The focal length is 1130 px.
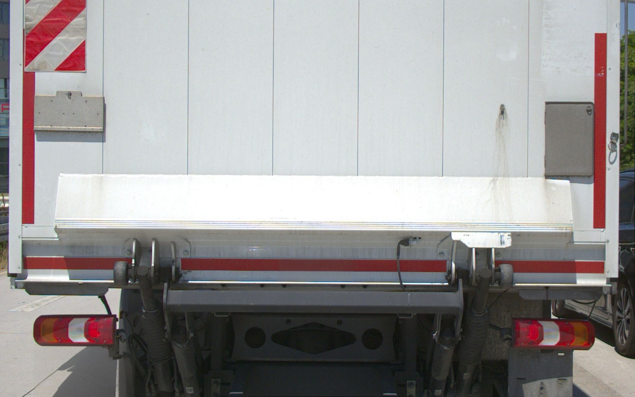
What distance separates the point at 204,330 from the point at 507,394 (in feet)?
8.07

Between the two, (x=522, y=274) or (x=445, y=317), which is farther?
(x=445, y=317)

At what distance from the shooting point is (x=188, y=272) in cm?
463

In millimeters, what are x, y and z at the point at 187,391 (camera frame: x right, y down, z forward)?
(-554, 850, 4917)

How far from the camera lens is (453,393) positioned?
488cm

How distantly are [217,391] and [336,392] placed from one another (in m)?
0.58

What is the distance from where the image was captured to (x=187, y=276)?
463 centimetres

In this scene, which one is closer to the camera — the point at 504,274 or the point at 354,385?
the point at 504,274

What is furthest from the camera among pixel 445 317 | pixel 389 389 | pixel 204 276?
pixel 445 317

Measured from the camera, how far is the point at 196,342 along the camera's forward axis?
6982mm

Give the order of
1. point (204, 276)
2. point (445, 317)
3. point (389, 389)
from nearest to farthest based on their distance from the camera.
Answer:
point (204, 276) < point (389, 389) < point (445, 317)

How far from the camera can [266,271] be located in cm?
464

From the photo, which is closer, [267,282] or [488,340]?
[267,282]

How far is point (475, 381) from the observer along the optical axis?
489 centimetres

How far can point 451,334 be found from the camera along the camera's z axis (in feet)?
21.6

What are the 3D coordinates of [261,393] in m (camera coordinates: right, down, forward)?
(-0.25, 0.90, 5.17)

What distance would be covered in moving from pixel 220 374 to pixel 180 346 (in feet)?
6.40

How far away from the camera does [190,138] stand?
487cm

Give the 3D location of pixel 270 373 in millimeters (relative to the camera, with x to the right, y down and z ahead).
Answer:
(-211, 829, 5289)

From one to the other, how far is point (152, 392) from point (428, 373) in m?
1.28

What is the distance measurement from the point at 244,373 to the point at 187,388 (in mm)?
433

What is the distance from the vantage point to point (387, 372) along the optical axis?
17.3 ft

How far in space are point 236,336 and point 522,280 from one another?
142 centimetres
